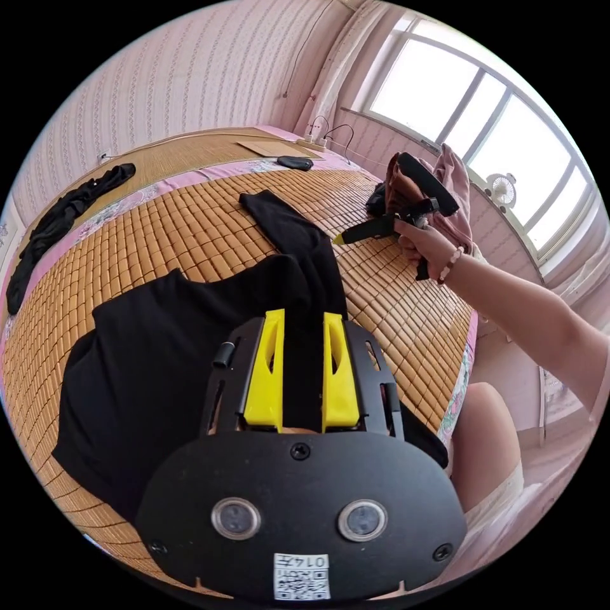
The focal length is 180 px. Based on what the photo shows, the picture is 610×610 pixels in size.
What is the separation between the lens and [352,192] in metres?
0.657

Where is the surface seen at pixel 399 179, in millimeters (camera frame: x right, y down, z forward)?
(273, -382, 394)

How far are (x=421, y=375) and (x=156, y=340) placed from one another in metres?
0.479

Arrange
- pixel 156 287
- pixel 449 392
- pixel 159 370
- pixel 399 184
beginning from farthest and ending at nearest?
pixel 399 184
pixel 449 392
pixel 156 287
pixel 159 370

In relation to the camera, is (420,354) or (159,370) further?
(420,354)

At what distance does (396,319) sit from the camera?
364 mm

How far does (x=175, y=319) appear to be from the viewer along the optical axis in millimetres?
234

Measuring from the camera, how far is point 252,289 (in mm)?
290

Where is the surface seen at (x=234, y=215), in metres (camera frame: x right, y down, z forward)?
(-0.178, -0.239, 0.390)

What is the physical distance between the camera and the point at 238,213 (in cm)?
39.5

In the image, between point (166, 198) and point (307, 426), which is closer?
point (307, 426)

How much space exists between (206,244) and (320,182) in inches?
21.93

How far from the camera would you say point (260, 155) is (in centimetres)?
65.3

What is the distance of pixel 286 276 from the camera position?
30.6cm

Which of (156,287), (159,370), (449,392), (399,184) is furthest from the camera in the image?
(399,184)

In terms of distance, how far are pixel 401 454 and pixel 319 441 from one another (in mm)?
29

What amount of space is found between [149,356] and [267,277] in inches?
8.92

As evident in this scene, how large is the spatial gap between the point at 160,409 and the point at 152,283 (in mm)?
210

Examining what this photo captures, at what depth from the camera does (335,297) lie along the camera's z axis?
13.21 inches

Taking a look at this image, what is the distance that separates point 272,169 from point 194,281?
23.91 inches

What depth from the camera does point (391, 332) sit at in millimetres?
342

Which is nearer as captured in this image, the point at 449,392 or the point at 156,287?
the point at 156,287

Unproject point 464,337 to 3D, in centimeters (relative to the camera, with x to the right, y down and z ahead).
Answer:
(49.1, 8.2, 42.5)
